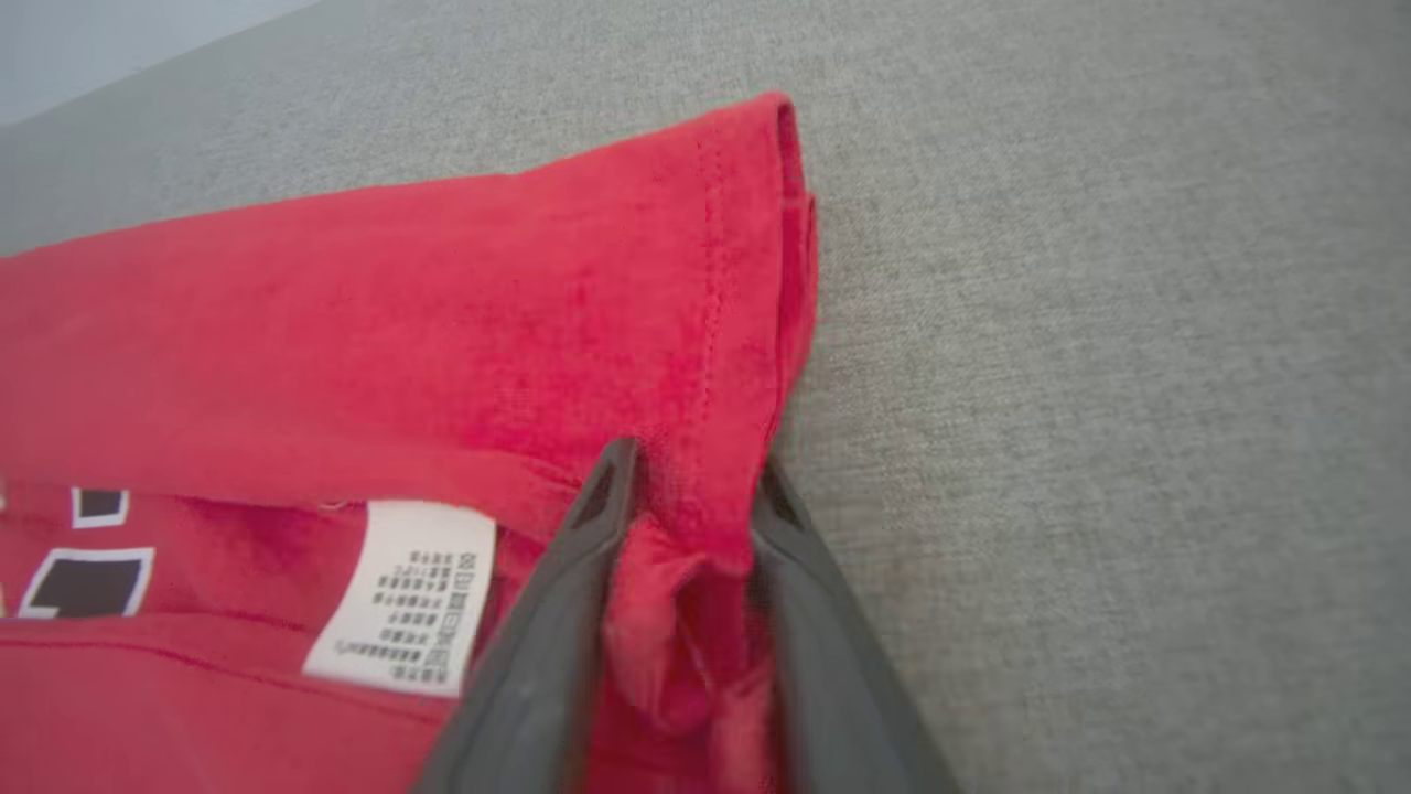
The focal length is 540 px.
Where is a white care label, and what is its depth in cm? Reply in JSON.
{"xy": [401, 597], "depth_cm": 9.7}
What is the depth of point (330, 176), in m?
0.155
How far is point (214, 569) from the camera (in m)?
0.107
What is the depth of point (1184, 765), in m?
0.071
